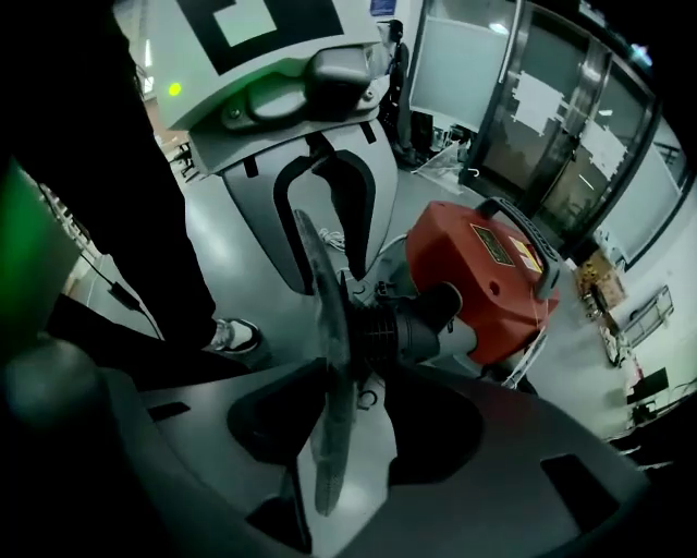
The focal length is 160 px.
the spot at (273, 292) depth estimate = 61.7 cm
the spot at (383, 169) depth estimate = 11.4 cm
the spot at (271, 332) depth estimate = 53.5 cm
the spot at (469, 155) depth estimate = 139.0 cm
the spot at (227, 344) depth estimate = 42.8 cm
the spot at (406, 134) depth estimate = 129.8 cm
